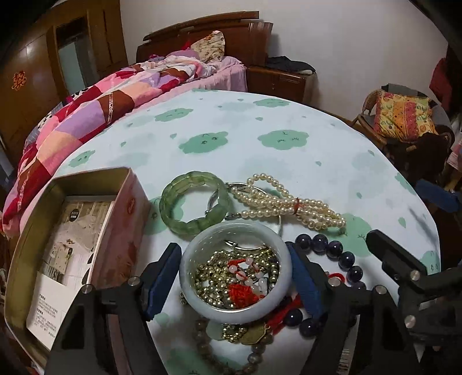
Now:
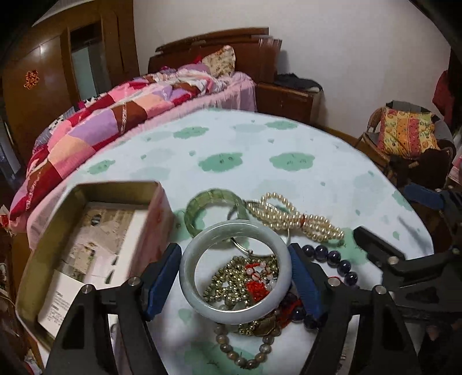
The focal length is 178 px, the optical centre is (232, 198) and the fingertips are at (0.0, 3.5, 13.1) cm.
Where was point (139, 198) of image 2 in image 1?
[115, 188]
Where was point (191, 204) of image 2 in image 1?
[167, 190]
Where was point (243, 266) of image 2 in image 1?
[226, 262]
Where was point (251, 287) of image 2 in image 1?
[235, 288]
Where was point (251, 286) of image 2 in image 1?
[235, 288]
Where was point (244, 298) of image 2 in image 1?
[228, 301]
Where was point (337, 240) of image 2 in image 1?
[338, 228]
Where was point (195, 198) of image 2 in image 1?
[171, 183]
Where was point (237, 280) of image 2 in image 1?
[218, 280]
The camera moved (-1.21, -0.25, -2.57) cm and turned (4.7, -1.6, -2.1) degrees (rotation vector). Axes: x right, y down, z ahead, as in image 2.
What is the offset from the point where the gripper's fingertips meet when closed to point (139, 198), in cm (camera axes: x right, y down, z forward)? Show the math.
Same point in image 1: (115, 188)
Lens distortion: too large to triangulate
Depth: about 18.8 cm
Right of the camera: about -10.9 cm
Down from the camera: about 0.0 cm
Offset = (right, down, depth) - fingertips = (-10.9, 0.0, 18.8) - (0.0, 3.5, 13.1) = (-10.9, -3.5, 5.7) cm
Between the fingers? no
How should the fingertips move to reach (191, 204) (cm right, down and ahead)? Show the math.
Same point in image 1: (167, 190)
Lens distortion: too large to triangulate
Depth: about 18.7 cm
Right of the camera: about -4.5 cm
Down from the camera: about 0.5 cm
Offset = (right, down, depth) - fingertips = (-4.5, 0.5, 18.7) - (0.0, 3.5, 13.1) = (-4.5, -3.0, 5.6) cm
Between the fingers? no
